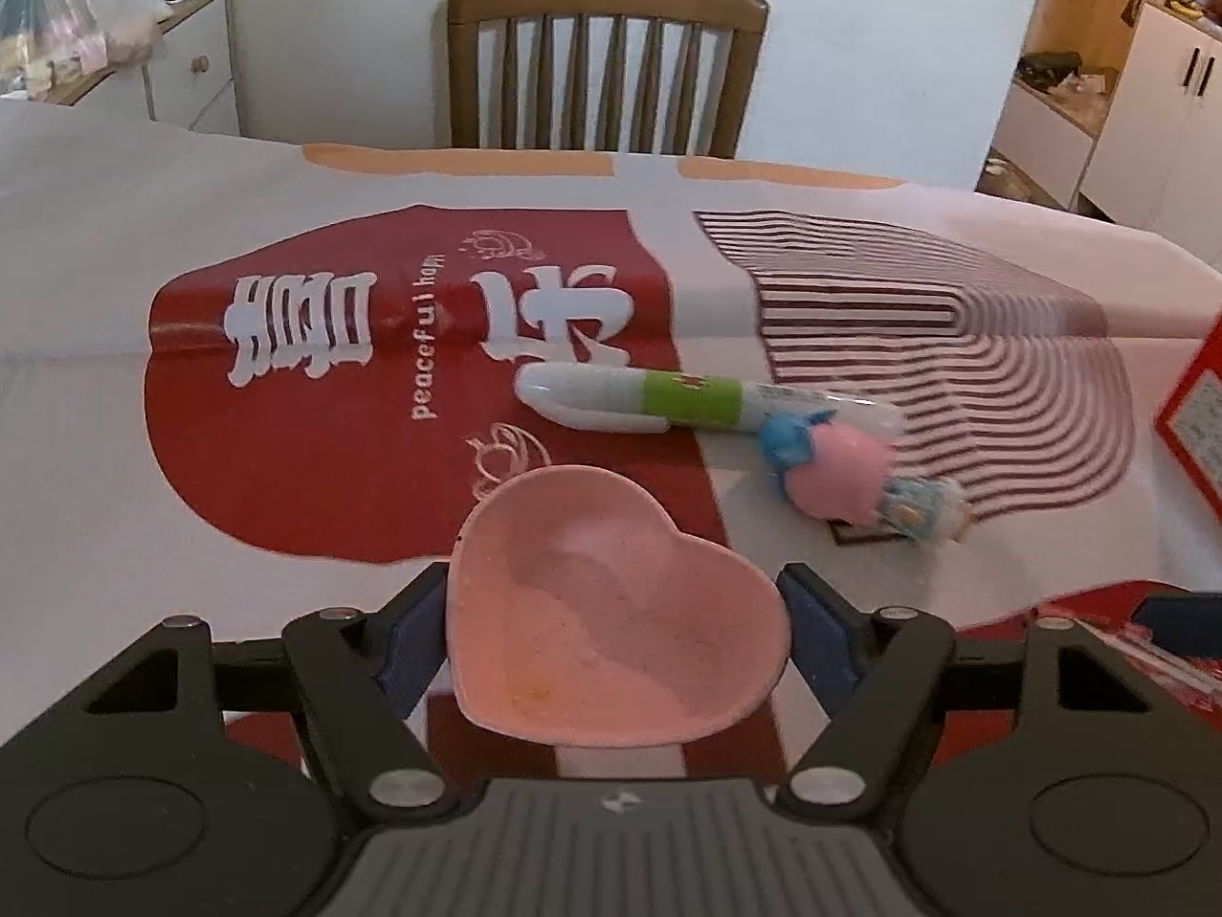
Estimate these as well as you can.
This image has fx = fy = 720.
In the real world, how wide is the pink heart-shaped dish, in cm?
=> Approximately 6.4 cm.
Estimate depth: the small pink toy at 835,469. Give it in cm.
=> The depth is 21.5 cm.
